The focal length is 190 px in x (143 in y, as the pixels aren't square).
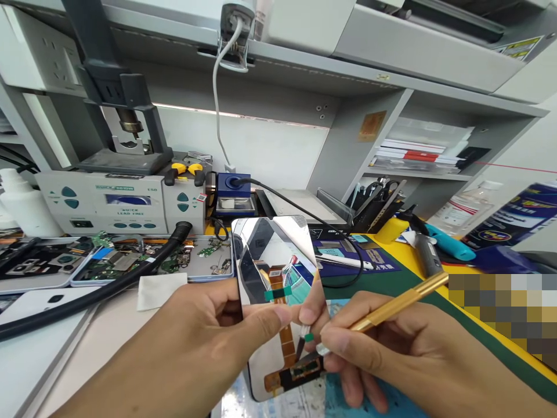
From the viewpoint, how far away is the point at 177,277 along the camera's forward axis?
0.209m

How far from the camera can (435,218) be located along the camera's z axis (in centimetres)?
51.5

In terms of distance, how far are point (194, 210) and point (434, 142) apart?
18.99 inches

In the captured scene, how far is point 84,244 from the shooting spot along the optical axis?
236 millimetres

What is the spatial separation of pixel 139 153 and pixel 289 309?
319 millimetres

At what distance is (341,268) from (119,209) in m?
0.343

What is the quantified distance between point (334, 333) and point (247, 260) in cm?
8.5

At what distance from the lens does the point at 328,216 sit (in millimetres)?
374

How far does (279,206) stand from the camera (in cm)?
37.8

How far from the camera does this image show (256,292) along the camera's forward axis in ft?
0.481

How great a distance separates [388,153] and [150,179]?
409 mm

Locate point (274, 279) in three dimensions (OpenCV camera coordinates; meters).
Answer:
(-0.004, 0.075, 0.149)

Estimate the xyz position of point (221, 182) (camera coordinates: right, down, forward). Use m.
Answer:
(-0.119, -0.072, 0.372)

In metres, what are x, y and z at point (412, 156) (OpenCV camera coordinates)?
(0.258, -0.135, 0.389)

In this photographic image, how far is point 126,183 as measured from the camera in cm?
21.7

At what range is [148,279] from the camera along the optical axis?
19.3 centimetres

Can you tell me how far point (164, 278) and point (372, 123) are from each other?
46.0 cm

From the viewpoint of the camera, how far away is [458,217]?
473 millimetres
